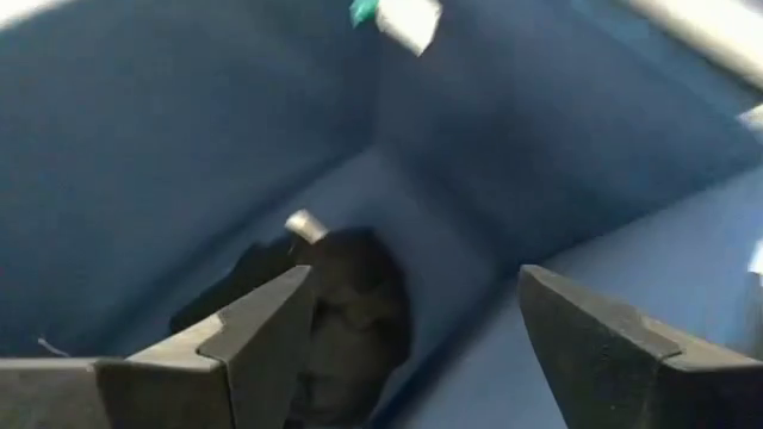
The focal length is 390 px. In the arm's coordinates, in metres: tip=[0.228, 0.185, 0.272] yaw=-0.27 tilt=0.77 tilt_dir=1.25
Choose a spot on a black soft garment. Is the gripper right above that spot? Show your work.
Black soft garment: pixel (346, 322)
Spot straight below the gripper: (386, 354)
Offset right in the image ≈ -0.032 m
Offset up in the image ≈ 0.021 m
Image right, in the arm's axes = (cos(yaw), sin(yaw)) = (cos(-0.27), sin(-0.27)) = (0.964, -0.267)
Image up, in the arm's axes = (-sin(yaw), cos(yaw)) = (0.267, 0.964)
Move = offset right × image right + offset up × image up = -0.032 × (0.964, -0.267) + 0.021 × (0.267, 0.964) = (-0.025, 0.029) m
Target = tip + move = (0.228, 0.185) + (-0.025, 0.029) = (0.203, 0.214) m
Length of the move = √((-0.025)² + 0.029²) = 0.038 m
Lined up (within 0.02 m)? 0.038 ≥ 0.02, so no
